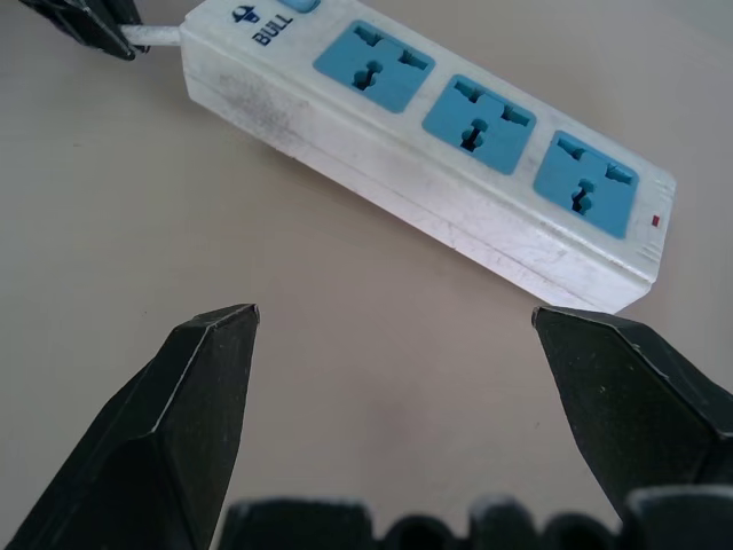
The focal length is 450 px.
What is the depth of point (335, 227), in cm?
18.9
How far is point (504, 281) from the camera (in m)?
0.186
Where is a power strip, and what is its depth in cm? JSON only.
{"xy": [428, 136], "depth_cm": 16.2}
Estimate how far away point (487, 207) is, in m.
0.159
